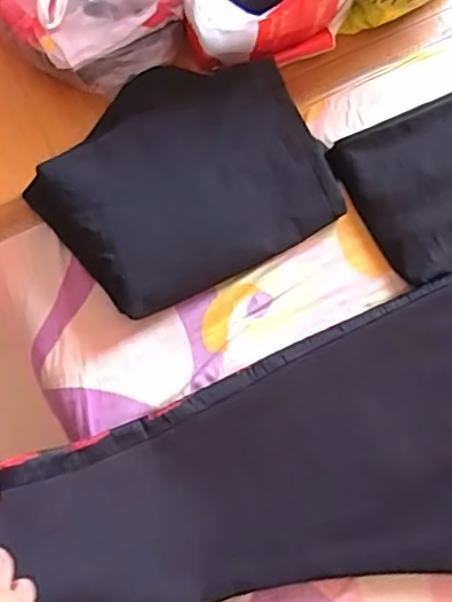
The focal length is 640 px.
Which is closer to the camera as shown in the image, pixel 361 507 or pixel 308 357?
pixel 361 507

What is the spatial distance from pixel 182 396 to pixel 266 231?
261 mm

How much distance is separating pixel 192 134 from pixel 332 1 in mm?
285

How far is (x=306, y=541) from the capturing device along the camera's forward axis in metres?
0.810

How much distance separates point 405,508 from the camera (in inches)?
33.27

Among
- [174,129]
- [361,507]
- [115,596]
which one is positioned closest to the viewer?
[115,596]

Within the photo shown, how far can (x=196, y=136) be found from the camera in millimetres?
912

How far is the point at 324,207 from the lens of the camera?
3.175ft

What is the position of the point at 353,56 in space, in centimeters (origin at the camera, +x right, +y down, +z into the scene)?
(21.6, -41.9, 107.1)

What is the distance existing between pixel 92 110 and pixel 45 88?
82 millimetres

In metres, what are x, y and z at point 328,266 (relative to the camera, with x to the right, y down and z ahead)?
(0.154, -0.056, 0.982)

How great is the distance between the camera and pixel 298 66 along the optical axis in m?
1.054

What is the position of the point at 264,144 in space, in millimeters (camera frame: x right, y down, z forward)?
(56, -229, 919)

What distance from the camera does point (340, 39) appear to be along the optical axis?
1.065 meters

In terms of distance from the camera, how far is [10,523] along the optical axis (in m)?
0.686

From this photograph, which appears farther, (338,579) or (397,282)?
(397,282)

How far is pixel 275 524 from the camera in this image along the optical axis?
80.5cm

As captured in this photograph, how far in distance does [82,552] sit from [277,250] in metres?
0.469

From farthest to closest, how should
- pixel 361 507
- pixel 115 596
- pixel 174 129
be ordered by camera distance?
pixel 174 129
pixel 361 507
pixel 115 596

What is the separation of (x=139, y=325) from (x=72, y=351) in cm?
10.1

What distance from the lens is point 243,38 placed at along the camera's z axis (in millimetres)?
919

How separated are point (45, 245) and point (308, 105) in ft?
1.593

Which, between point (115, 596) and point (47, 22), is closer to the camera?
point (115, 596)
